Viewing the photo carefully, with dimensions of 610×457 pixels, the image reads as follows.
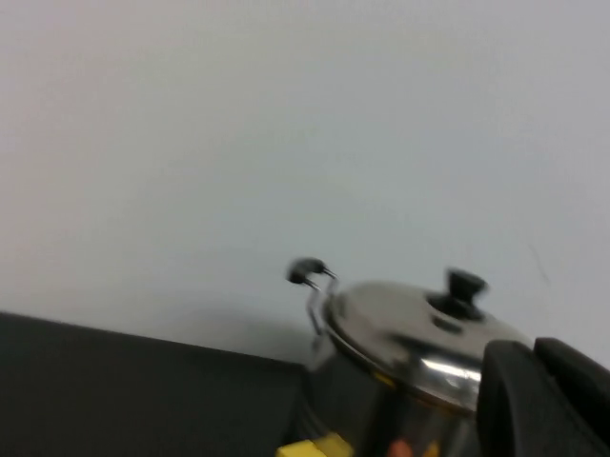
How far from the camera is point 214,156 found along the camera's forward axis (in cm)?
64.0

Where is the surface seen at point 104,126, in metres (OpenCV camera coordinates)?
(-0.206, -0.115, 0.606)

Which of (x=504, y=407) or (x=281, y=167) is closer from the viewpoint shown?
(x=504, y=407)

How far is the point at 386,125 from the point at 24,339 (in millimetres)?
451

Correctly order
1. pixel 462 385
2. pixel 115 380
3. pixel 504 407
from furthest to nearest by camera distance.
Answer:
pixel 115 380, pixel 462 385, pixel 504 407

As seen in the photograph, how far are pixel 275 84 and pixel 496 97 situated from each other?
26.4cm

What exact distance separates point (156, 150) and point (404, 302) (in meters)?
0.31

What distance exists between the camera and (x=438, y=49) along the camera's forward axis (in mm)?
655

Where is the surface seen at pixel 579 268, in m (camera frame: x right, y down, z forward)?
(0.376, 0.043, 0.787)

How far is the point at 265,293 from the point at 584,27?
0.49 meters

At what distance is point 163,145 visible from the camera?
624 mm

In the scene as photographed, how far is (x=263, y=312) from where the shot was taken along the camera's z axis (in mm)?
708

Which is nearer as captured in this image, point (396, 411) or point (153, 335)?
point (396, 411)

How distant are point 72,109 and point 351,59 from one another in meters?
0.30

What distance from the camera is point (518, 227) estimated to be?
74.4 cm

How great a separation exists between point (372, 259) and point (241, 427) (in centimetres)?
27.3

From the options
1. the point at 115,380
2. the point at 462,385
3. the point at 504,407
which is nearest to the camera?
the point at 504,407

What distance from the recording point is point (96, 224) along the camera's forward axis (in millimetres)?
633

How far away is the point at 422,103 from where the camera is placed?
2.200ft

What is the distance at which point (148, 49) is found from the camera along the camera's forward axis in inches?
23.41

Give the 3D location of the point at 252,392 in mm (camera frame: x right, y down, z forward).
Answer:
(-52, 167, 614)

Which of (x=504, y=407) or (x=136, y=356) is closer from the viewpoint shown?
(x=504, y=407)

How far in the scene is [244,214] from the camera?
667 millimetres
